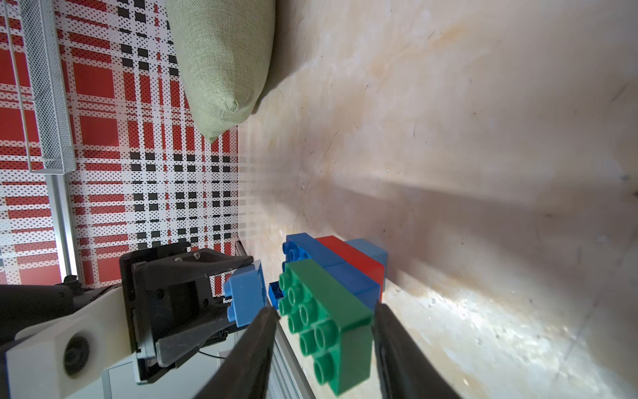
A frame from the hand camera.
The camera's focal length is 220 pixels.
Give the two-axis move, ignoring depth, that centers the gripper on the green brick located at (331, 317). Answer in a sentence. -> To aim the arm at the green brick located at (331, 317), jog it 4 mm right and 9 mm up.
